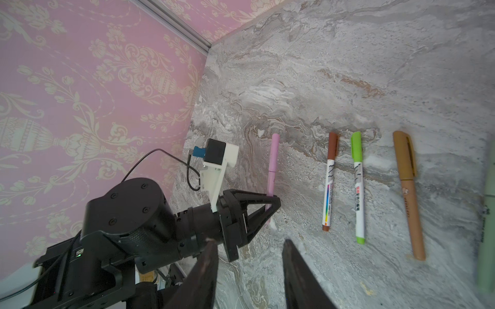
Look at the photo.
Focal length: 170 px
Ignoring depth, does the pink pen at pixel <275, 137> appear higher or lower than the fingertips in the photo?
In the photo, the pink pen at pixel <275, 137> appears higher than the fingertips.

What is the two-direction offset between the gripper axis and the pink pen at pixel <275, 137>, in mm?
It's 46 mm right and 24 mm down.

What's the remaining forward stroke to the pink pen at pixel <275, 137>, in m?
About 0.212 m along the axis.

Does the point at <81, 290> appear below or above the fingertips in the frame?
In the frame, the point at <81, 290> is below the fingertips.

